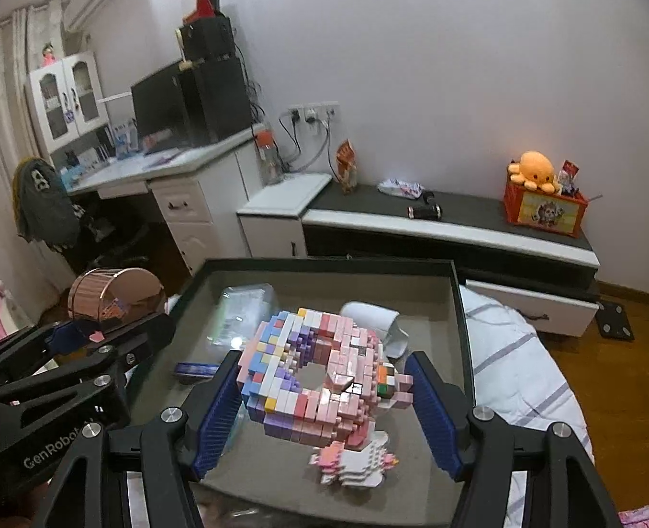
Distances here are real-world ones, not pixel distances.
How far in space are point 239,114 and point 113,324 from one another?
4.216ft

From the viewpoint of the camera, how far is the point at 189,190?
1.016 meters

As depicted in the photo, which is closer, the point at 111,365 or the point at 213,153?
the point at 111,365

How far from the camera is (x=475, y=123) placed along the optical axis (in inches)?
38.44

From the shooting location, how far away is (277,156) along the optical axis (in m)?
1.319

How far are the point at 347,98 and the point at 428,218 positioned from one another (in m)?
0.611

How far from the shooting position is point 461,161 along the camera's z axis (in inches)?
43.19

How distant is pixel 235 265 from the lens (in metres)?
0.326

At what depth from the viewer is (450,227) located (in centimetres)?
96.7

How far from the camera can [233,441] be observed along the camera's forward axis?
0.207 meters

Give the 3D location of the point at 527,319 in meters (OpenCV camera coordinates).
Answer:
(0.773, 0.200, 0.918)

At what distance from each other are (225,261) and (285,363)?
255mm

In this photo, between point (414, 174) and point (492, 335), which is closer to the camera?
point (492, 335)

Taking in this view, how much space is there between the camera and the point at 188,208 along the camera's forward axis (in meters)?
1.073

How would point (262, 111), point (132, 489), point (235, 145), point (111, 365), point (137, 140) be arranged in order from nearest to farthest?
point (111, 365)
point (132, 489)
point (235, 145)
point (262, 111)
point (137, 140)

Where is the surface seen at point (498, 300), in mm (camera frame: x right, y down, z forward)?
(628, 123, 925)

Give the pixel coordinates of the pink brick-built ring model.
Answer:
(326,374)

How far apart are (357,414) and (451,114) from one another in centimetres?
122.7
